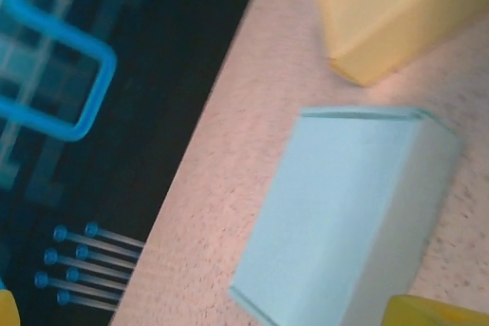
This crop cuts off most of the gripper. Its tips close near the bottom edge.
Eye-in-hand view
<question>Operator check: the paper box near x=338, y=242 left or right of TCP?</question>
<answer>right</answer>
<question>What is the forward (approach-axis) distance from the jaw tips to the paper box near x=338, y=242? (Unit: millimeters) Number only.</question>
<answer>105</answer>
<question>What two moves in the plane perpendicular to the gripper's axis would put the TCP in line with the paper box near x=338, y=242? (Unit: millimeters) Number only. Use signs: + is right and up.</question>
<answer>[80, -57]</answer>
